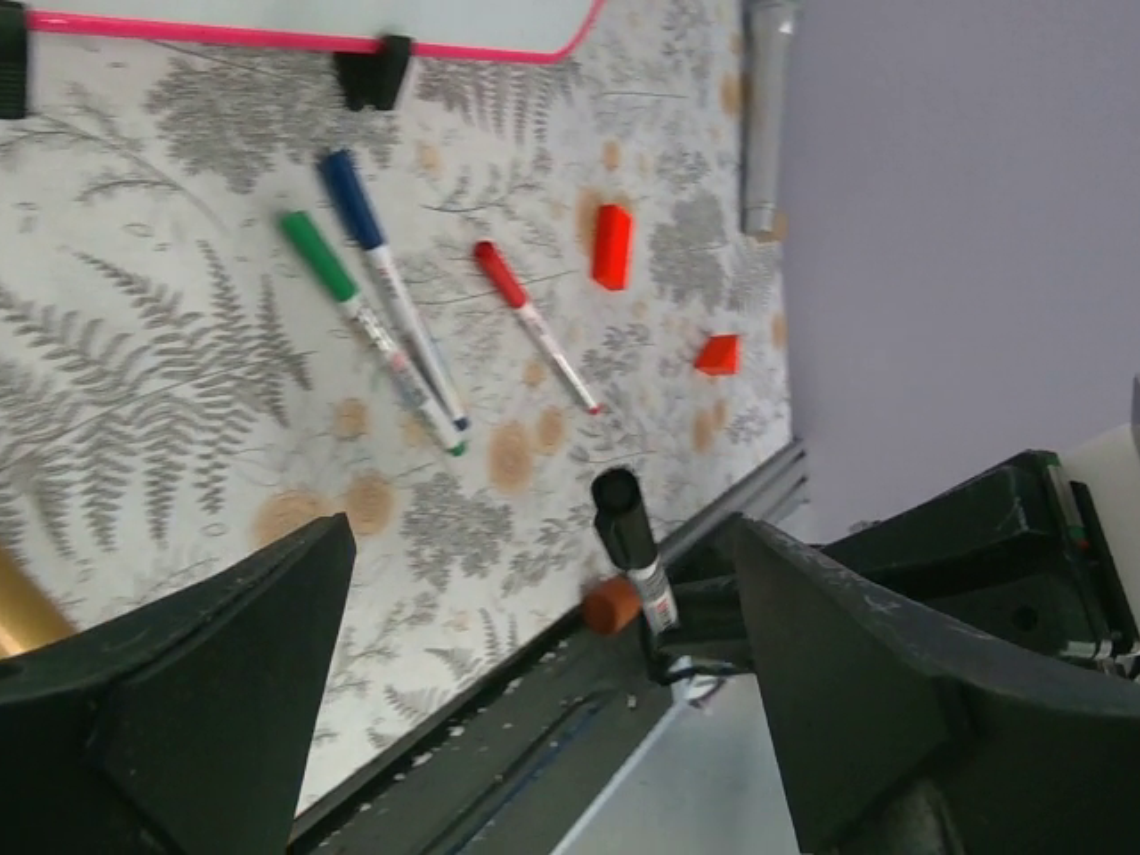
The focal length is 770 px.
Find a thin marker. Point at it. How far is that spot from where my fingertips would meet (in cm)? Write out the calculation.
Where the fingertips would meet: pixel (539, 532), depth: about 14.9 cm
Thin marker: pixel (339, 173), depth: about 31.8 cm
Ahead = object depth - fingertip depth = 31.8 - 14.9 = 16.9 cm
Right of the fingertips: about -8.6 cm
Down from the fingertips: about -12.8 cm
Total distance = sqrt(ahead^2 + right^2 + down^2) = sqrt(16.9^2 + (-8.6)^2 + (-12.8)^2) = 22.9 cm
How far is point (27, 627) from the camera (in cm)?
20.5
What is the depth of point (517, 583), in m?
0.437
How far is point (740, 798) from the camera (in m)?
0.724
